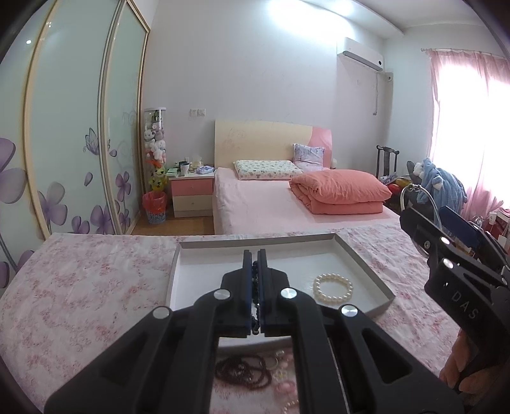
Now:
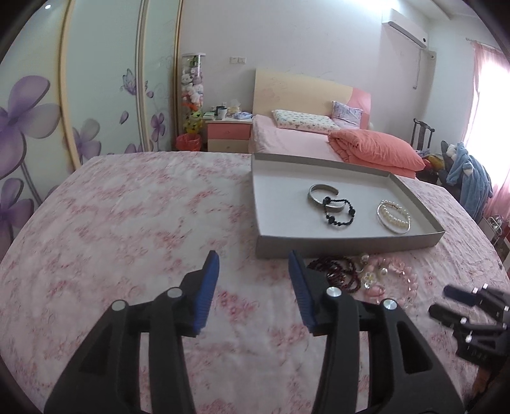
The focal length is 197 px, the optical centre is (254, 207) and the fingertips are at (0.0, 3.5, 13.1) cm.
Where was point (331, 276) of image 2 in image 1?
[238, 374]
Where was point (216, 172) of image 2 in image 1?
[149, 261]
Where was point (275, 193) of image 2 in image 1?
[198, 283]
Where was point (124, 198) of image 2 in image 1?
[74, 288]
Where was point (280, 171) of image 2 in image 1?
[207, 257]
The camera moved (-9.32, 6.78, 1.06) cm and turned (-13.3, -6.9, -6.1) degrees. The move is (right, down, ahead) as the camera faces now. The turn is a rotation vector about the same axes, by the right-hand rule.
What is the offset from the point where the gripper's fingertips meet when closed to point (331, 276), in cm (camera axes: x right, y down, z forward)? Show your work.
Match in image 1: (238, 374)
Lens distortion: too large to triangulate
Depth by eye ≈ 18.4 cm
Right of the camera ≈ 8.0 cm
Down from the camera ≈ 7.1 cm
From the fingertips = (right, down, depth) − fingertips = (8.0, 7.1, 18.4) − (0.0, 3.5, 13.1) = (8.0, 3.6, 5.3) cm
If I closed now, would that point be between the fingertips? no
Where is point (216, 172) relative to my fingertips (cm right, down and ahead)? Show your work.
Match in image 1: (149, 261)
Lens distortion: too large to triangulate
Depth by eye ≈ 34.2 cm
Right of the camera ≈ -6.8 cm
Down from the camera ≈ -6.4 cm
From the fingertips = (right, down, depth) − fingertips = (-6.8, -6.4, 34.2) − (0.0, 3.5, 13.1) = (-6.8, -9.9, 21.1) cm
If I closed now, would that point be between the fingertips? no
